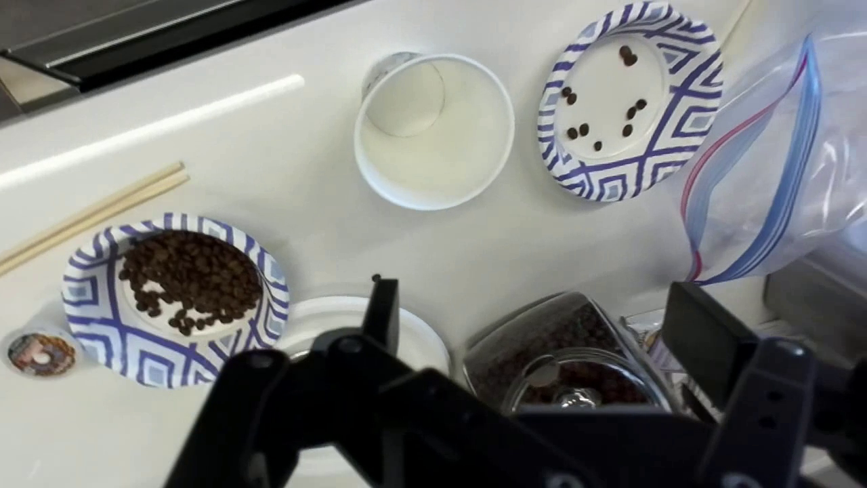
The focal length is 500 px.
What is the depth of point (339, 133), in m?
0.37
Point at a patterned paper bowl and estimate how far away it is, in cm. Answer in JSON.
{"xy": [146, 353], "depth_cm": 38.7}
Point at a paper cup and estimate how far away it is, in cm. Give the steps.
Pixel: (441, 156)
Edge pixels: (354, 132), (514, 132)
Size in pixels = 514 - 354 = 160 px
Actual size ≈ 12.6 cm
Distance from the camera = focal length · actual size / size in pixels = 500 · 12.6 / 160 = 39.4 cm
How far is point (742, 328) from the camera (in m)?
0.13
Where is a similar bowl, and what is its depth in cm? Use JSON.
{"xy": [683, 128], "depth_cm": 40.6}
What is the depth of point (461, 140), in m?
0.40
